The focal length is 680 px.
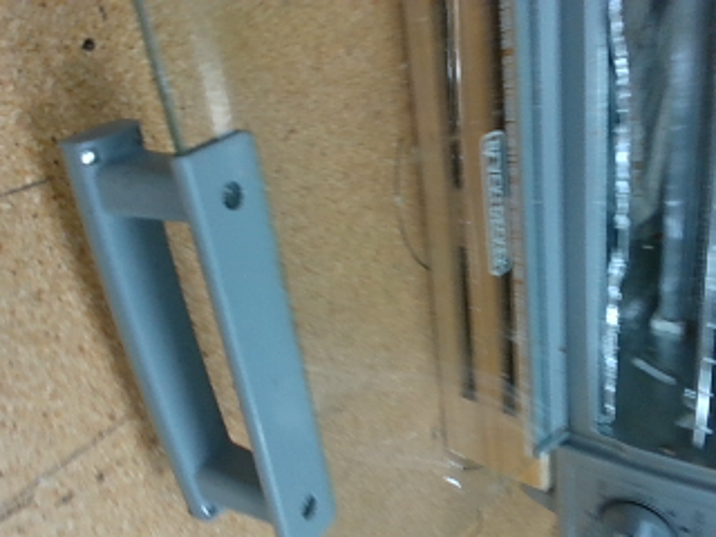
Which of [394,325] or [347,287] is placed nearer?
[347,287]

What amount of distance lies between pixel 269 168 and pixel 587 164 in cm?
13.2

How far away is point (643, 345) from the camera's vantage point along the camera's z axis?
40.5 centimetres

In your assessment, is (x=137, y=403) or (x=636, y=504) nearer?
(x=137, y=403)

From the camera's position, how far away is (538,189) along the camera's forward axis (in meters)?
0.288

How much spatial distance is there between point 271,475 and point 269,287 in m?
0.056

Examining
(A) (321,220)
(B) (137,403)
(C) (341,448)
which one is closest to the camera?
(B) (137,403)

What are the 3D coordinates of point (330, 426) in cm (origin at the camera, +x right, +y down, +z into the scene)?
(-1.8, 7.5, 32.0)

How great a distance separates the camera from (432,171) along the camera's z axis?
330 millimetres

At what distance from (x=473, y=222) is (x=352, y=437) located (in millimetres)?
120

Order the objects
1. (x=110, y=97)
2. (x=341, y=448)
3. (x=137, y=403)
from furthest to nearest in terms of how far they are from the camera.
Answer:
(x=341, y=448), (x=137, y=403), (x=110, y=97)

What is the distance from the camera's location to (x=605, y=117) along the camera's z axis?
28.0cm

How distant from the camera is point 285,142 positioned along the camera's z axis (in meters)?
0.264

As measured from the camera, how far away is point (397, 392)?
1.175 feet

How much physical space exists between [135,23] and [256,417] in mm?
124

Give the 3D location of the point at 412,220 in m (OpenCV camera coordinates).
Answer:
(0.022, -0.022, 0.339)

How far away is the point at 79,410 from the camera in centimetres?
21.8

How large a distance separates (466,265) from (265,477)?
18.0 centimetres

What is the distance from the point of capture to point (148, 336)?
0.663 ft

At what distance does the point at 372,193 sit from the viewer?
31.1 cm

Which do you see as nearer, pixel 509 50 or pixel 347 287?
pixel 509 50

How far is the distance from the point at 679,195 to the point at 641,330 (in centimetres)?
8.6

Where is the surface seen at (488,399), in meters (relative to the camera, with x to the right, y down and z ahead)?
(0.066, 0.073, 0.376)
